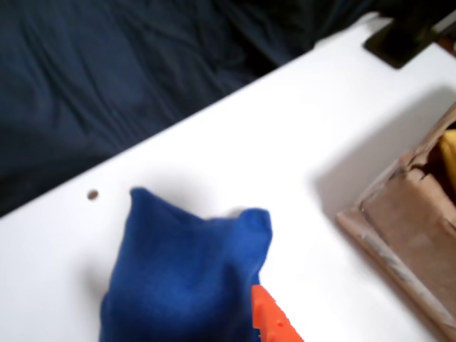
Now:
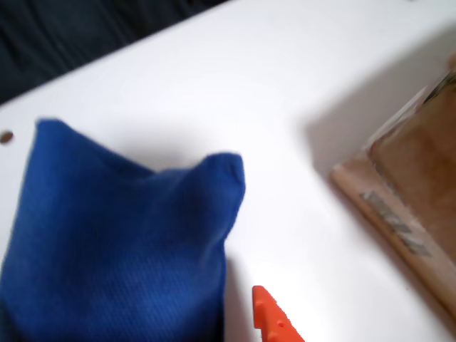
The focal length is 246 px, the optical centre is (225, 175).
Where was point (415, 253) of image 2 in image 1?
[403, 280]
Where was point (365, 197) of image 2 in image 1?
[362, 238]
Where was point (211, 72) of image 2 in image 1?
[240, 140]
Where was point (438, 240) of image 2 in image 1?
[413, 271]
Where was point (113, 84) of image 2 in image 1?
[169, 153]
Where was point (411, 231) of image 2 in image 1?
[396, 264]
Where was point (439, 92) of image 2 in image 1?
[396, 176]
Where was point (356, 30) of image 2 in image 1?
[351, 101]
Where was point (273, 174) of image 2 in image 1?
[292, 219]
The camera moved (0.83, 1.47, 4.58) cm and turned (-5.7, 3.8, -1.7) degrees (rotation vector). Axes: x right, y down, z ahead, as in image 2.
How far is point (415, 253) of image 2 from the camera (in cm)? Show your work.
Match in image 1: (403, 280)
Lens distortion: small
Without the rotation = (403, 280) rotated by (5.7, -3.8, 1.7) degrees = (371, 253)
Shift in x = 371 − 415 = -44 px
Pixels from centre = 371 − 225 = 146 px
Depth = (focal length × move right − pixels from centre × move ahead) ÷ shift = (246 × 0.83 − 146 × 4.58) ÷ (-44) = (204.18 − 668.68) ÷ (-44) = -464.5 ÷ (-44) = 10.6 cm
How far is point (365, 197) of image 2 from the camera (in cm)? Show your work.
Match in image 1: (362, 238)
Lens distortion: small
Without the rotation = (362, 238) rotated by (5.7, -3.8, 1.7) degrees = (337, 214)
Shift in x = 337 − 365 = -28 px
Pixels from centre = 337 − 225 = 112 px
Depth = (focal length × move right − pixels from centre × move ahead) ÷ shift = (246 × 0.83 − 112 × 4.58) ÷ (-28) = (204.18 − 512.96) ÷ (-28) = -308.78 ÷ (-28) = 11.0 cm
